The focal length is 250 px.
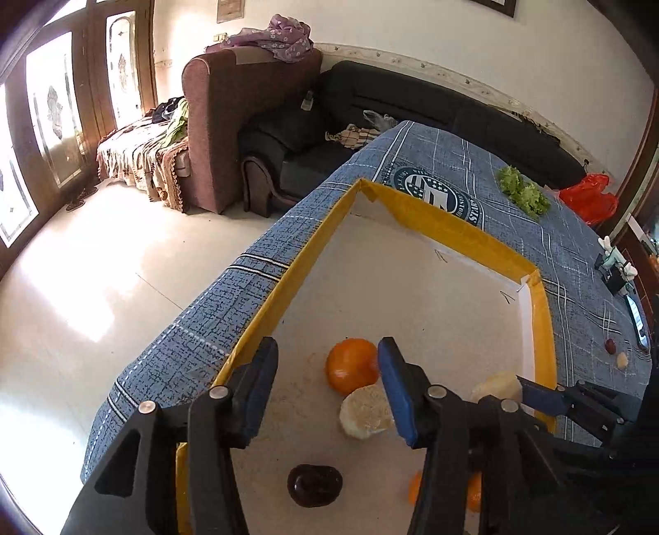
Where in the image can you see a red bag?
(589, 202)

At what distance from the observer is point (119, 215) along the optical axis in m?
1.293

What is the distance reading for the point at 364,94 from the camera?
117.5 cm

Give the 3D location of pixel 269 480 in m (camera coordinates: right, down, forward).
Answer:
(-0.034, 0.118, 0.109)

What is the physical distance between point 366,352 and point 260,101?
4.358 ft

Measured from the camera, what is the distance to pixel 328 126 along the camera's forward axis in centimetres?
128.0

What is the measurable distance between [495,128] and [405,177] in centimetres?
125.8

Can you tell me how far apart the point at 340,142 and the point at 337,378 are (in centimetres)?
132.7

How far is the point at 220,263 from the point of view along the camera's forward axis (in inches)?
45.29

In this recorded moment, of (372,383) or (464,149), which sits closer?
(372,383)

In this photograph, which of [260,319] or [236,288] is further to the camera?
[236,288]

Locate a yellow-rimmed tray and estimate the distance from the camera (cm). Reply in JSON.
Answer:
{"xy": [449, 231], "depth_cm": 23.7}

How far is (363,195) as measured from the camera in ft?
0.795

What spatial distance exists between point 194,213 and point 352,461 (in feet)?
5.122

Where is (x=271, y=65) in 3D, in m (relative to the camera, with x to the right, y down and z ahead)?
(-0.280, -1.045, 0.900)

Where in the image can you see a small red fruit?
(611,346)

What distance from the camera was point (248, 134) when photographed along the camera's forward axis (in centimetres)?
104.7

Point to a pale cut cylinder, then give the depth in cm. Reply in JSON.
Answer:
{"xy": [365, 412], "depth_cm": 11.9}

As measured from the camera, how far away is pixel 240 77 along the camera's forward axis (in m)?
0.823

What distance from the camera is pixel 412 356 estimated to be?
175 mm

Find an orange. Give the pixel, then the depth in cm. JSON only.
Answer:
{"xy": [352, 365], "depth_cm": 13.8}

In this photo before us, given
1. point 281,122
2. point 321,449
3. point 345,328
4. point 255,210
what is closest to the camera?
point 321,449
